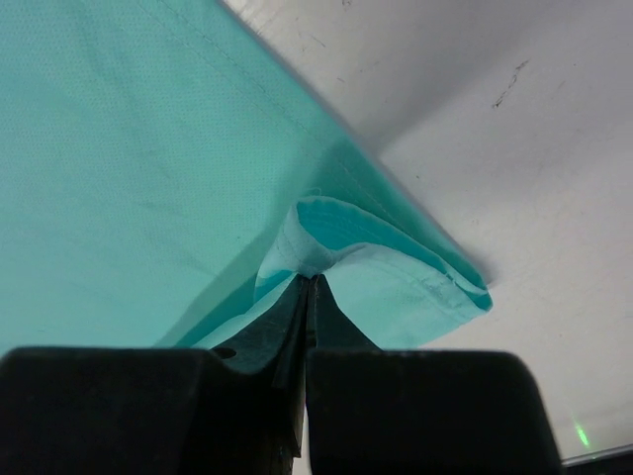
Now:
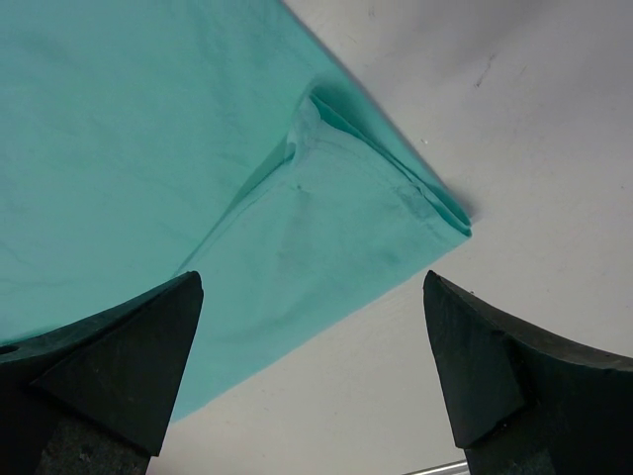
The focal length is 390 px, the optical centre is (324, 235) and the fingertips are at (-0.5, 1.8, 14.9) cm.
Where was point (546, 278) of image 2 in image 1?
[561, 325]
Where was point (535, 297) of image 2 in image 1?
[546, 344]
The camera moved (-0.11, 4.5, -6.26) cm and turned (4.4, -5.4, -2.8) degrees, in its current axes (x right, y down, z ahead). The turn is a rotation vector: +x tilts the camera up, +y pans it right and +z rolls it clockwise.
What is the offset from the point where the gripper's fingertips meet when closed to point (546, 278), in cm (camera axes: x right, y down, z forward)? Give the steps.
Same point in image 1: (561, 325)
Lens distortion: small
Corrected for the turn = (561, 325) rotated by (-4.4, 5.4, 2.8) degrees = (615, 378)
Shift in y = 378 − 278 = 100 px
Pixels from centre = 378 − 235 = 143 px
Depth = (focal length × move down − pixels from centre × move ahead) / shift = (390 × 4.5 − 143 × (-6.26)) / 100 = (1755 − (-895.18)) / 100 = 2650.18 / 100 = 26.5 cm
Right of the camera ≈ 15.2 cm
Down from the camera ≈ 3.0 cm
Offset = (right, down, depth) − fingertips = (15.2, 3.0, 26.5) − (-0.5, 1.8, 14.9) = (15.7, 1.2, 11.6) cm
Would the fingertips close on that exact spot? no
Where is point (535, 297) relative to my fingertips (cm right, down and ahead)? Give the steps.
Same point in image 1: (546, 344)
Lens distortion: small
Corrected for the turn = (546, 344) rotated by (-4.4, 5.4, 2.8) degrees = (598, 398)
Shift in y = 398 − 297 = 101 px
Pixels from centre = 398 − 235 = 163 px
Depth = (focal length × move down − pixels from centre × move ahead) / shift = (390 × 4.5 − 163 × (-6.26)) / 101 = (1755 − (-1020.38)) / 101 = 2775.38 / 101 = 27.5 cm
Right of the camera = (x − centre x) × depth / focal length = (535 − 324) × 27.5 / 390 = 14.9 cm
Down from the camera = (y − centre y) × depth / focal length = (297 − 235) × 27.5 / 390 = 4.4 cm
Offset = (right, down, depth) − fingertips = (14.9, 4.4, 27.5) − (-0.5, 1.8, 14.9) = (15.4, 2.6, 12.6) cm
Would the fingertips close on that exact spot? no
